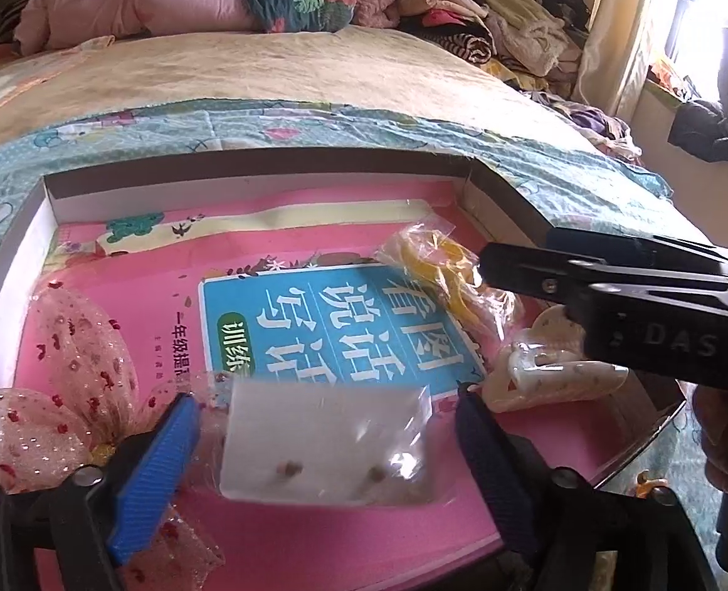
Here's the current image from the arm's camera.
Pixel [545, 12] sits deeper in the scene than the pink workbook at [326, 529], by 125 cm.
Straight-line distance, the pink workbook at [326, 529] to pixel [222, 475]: 4 cm.
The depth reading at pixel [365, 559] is 11 cm.
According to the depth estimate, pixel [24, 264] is 14 cm from the camera.
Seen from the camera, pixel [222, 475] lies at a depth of 11 cm.
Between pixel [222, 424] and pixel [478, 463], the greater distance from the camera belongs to pixel [222, 424].
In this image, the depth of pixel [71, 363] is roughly 10 cm.
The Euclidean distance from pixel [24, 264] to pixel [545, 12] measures 214 cm.
